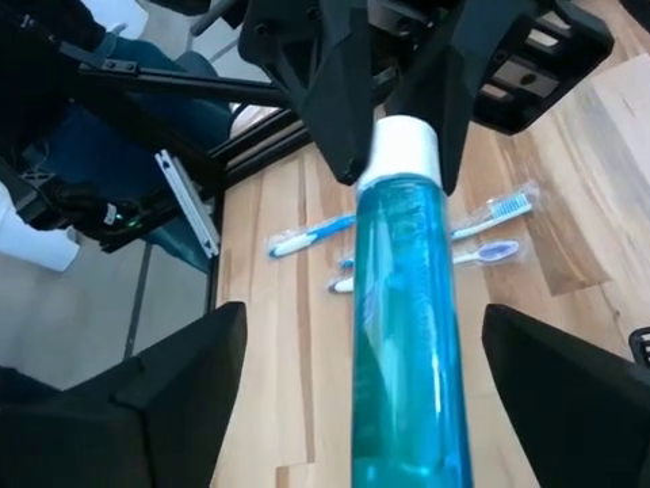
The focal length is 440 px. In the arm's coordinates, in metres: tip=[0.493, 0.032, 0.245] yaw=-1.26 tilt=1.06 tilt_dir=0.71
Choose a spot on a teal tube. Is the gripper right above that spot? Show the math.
Teal tube: pixel (402, 326)
Where the gripper would land: (562, 449)
Error right in the image ~ 0.017 m, ignoring height (the point only appears left of the landing spot because of the viewpoint)
Error up in the image ~ -0.010 m, ignoring height (the point only appears above the landing spot because of the viewpoint)
Image right, in the arm's axes = (cos(yaw), sin(yaw)) = (cos(-1.26), sin(-1.26)) = (0.306, -0.952)
Image up, in the arm's axes = (-sin(yaw), cos(yaw)) = (0.952, 0.306)
Move = error right * image right + error up * image up = 0.017 * (0.306, -0.952) + (-0.010) * (0.952, 0.306) = (-0.004, -0.019) m
New position = tip + move = (0.493, 0.032) + (-0.004, -0.019) = (0.489, 0.013) m
Length of the move = sqrt((-0.004)**2 + (-0.019)**2) = 0.019 m
Lined up (within 0.02 m)? 0.019 < 0.02, so yes
